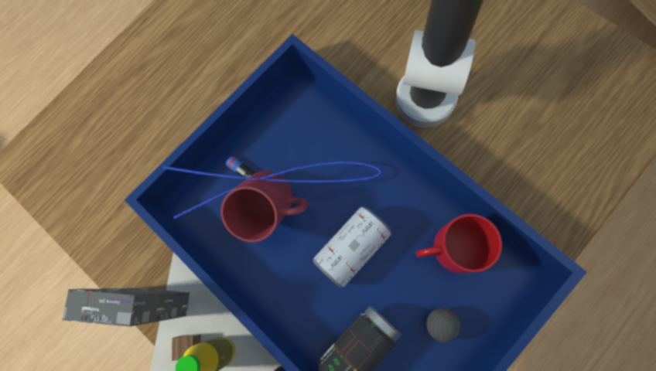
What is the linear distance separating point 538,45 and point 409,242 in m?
0.436

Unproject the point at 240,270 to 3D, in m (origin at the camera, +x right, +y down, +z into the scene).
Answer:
(-0.149, 0.145, 0.725)

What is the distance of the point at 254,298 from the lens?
2.337 ft

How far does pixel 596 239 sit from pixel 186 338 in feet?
4.502

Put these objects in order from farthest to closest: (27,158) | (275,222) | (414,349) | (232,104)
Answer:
(27,158) → (232,104) → (414,349) → (275,222)

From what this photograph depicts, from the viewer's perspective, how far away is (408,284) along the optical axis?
0.698 meters

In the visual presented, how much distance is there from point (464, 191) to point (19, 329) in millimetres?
1658

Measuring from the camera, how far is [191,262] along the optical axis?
66.2cm

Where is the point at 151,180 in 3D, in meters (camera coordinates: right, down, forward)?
(-0.291, -0.008, 0.698)

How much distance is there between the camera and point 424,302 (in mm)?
689

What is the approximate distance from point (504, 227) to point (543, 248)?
0.221ft

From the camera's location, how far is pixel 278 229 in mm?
736

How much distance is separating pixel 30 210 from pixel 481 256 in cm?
81.0

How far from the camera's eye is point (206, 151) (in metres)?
0.761

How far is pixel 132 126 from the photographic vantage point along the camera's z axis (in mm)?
807

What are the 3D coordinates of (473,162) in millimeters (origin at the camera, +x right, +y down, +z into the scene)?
(254, -40, 738)

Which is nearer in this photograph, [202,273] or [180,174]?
[202,273]

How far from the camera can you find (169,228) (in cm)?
70.7

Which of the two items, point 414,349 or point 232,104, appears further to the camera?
point 232,104

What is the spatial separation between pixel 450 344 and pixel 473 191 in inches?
9.67

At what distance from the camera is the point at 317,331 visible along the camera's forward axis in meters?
0.692

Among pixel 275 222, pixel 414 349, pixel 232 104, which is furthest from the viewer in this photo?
pixel 232 104

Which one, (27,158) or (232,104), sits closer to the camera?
(232,104)
